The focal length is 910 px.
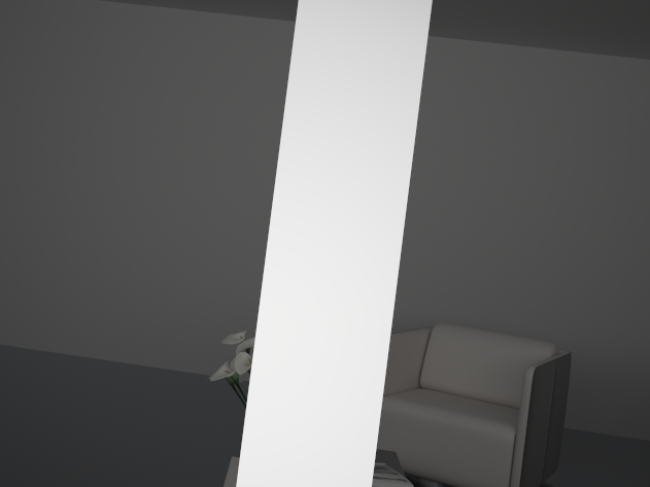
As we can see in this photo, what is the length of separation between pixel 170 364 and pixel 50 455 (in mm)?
2318

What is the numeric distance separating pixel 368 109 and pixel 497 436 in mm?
3766

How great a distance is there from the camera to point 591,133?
619 cm

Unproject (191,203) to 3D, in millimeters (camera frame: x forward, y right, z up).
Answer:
(6237, -929, 278)

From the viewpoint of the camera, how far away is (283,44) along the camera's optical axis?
620 centimetres

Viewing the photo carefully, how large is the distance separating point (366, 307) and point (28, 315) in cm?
612

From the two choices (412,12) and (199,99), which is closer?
(412,12)

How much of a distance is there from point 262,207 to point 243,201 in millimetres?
135

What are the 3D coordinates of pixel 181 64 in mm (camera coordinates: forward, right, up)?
(6208, -997, 1249)

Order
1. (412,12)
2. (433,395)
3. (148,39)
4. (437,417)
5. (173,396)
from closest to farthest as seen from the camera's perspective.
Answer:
(412,12) → (437,417) → (433,395) → (173,396) → (148,39)

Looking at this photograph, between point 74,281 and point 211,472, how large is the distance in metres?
2.62

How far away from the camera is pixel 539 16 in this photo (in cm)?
532

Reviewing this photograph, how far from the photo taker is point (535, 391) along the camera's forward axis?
4.11 m

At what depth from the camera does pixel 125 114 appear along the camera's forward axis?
6227 mm

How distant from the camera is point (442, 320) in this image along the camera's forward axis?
624cm

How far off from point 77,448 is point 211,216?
2.41m

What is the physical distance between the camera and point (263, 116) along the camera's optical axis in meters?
6.21

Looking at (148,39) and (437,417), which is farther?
(148,39)

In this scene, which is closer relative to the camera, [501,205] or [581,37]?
[581,37]

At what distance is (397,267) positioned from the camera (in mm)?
549

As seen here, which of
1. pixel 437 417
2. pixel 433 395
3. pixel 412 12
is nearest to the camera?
pixel 412 12

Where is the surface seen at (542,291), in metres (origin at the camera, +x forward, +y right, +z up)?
(6.23, 1.44, -0.32)

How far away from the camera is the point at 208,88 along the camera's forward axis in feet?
20.4
